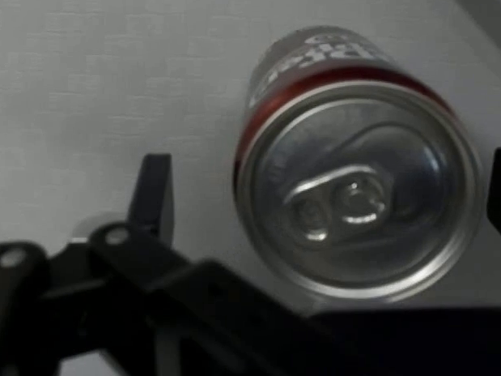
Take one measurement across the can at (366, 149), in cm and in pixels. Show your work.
Physical size: about 6.0 cm
Endpoints: (274, 268), (419, 82)
Size in pixels = sqrt((419 - 274)^2 + (268 - 82)^2) = 236 px
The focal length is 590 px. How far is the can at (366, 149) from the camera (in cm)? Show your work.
Depth = focal length * physical size / size in pixels = 590 * 6.0 / 236 = 15.0 cm
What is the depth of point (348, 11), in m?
0.237
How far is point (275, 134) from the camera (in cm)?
14.9
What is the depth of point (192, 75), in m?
0.248
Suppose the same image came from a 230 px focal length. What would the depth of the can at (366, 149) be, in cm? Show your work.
Depth = focal length * physical size / size in pixels = 230 * 6.0 / 236 = 5.8 cm
